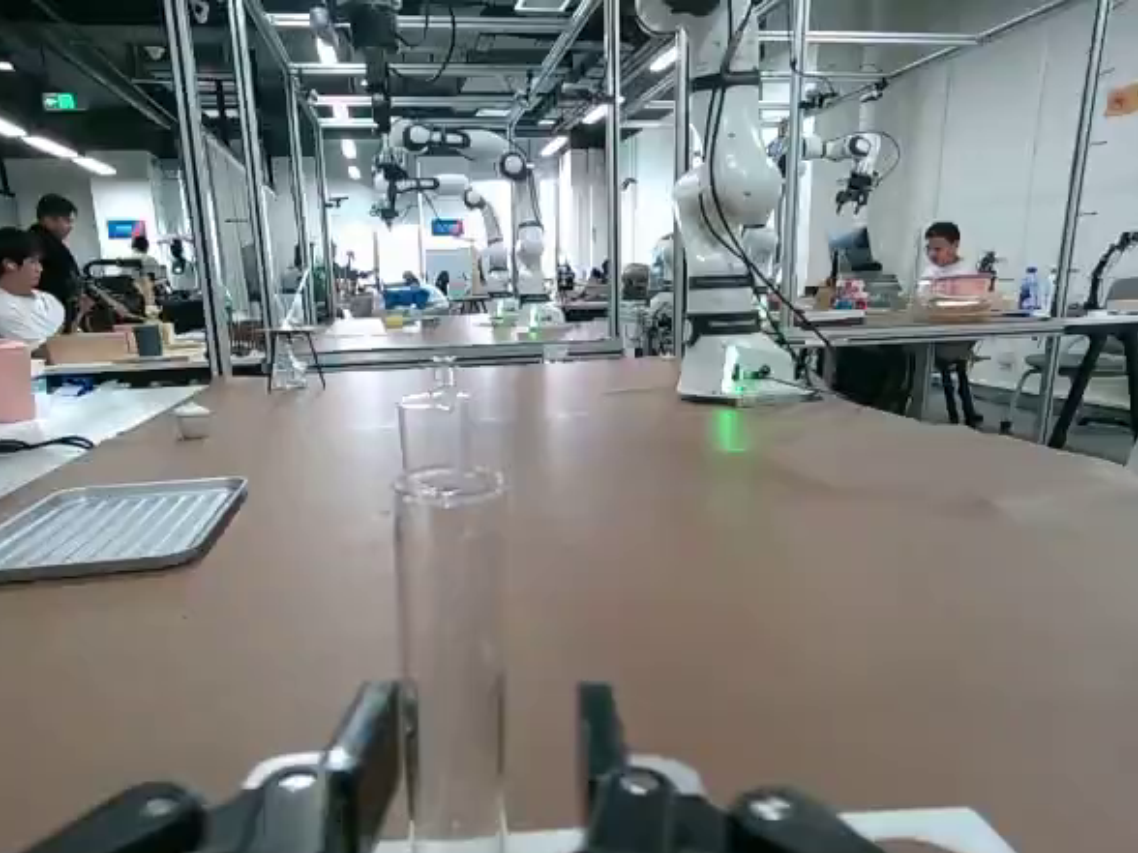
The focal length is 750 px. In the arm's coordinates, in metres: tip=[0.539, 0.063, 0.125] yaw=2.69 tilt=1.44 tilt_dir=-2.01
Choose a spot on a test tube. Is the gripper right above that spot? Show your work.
Test tube: at (451, 507)
Where the gripper would land: (490, 718)
Offset right in the image ≈ -0.002 m
Offset up in the image ≈ -0.016 m (as if seen from straight overhead; perspective puts the point's pixel above the landing spot)
Image right, in the arm's axes = (cos(yaw), sin(yaw)) = (cos(2.69), sin(2.69)) = (-0.900, 0.436)
Image up, in the arm's axes = (-sin(yaw), cos(yaw)) = (-0.436, -0.900)
Move = offset right · image right + offset up · image up = -0.002 · (-0.900, 0.436) + (-0.016) · (-0.436, -0.900) = (0.009, 0.014) m
New position = tip + move = (0.539, 0.063) + (0.009, 0.014) = (0.548, 0.077) m
Length of the move = √(0.009² + 0.014²) = 0.017 m
Lined up (within 0.02 m)? 0.017 < 0.02, so yes
